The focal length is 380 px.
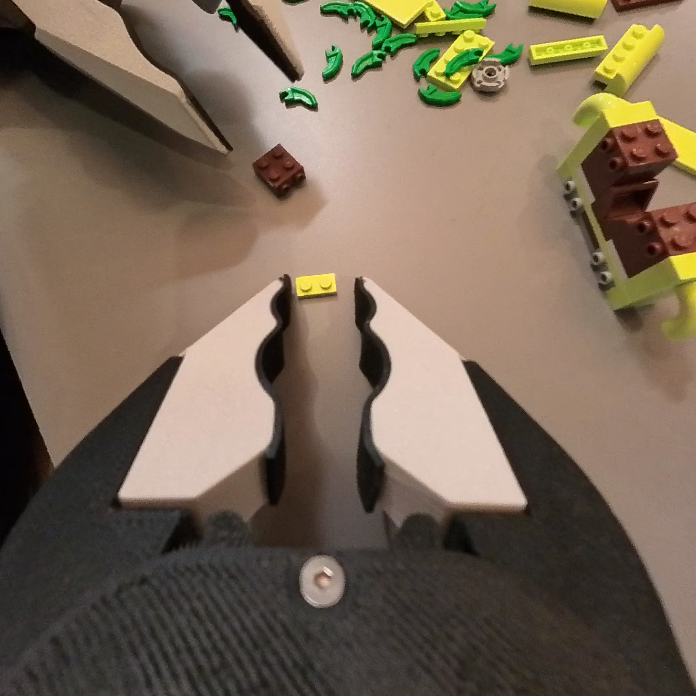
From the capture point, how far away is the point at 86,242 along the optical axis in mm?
162

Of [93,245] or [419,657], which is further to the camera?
[93,245]

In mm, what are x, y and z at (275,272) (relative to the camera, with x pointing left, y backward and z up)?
(32, -157, 33)

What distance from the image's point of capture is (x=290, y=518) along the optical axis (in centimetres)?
14.0

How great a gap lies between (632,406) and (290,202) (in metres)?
0.152

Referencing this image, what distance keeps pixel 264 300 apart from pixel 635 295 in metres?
0.127

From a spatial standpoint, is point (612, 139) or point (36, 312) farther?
point (36, 312)

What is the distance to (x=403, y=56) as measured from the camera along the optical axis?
0.176 meters

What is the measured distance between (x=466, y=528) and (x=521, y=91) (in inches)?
7.47

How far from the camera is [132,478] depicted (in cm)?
6.6

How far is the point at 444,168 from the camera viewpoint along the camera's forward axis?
0.539 feet

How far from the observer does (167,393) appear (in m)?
0.082

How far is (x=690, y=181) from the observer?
16.0 centimetres

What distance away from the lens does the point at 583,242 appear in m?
0.157

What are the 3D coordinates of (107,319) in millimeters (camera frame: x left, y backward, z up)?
(102, -154, 13)

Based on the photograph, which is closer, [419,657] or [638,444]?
[419,657]

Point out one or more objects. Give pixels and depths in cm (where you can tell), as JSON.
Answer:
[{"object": "brown plate", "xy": [277, 168], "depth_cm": 15.9}, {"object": "lime one-by-two plate", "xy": [316, 284], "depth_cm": 15.1}, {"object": "assembly", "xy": [644, 214]}]

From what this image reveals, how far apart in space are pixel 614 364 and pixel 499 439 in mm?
98
